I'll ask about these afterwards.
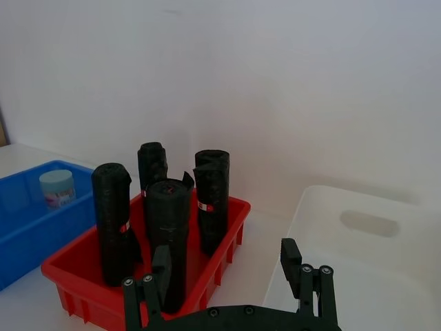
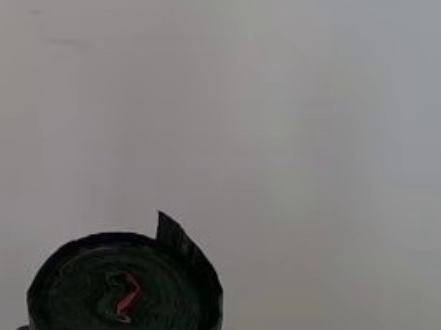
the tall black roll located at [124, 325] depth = 134 mm
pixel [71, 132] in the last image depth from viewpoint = 479 mm
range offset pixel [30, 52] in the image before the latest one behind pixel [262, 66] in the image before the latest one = 199 mm
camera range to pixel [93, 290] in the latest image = 140 mm
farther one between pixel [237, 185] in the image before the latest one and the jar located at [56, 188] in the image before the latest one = Pixel [237, 185] in the image before the latest one
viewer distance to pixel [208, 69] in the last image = 423 mm
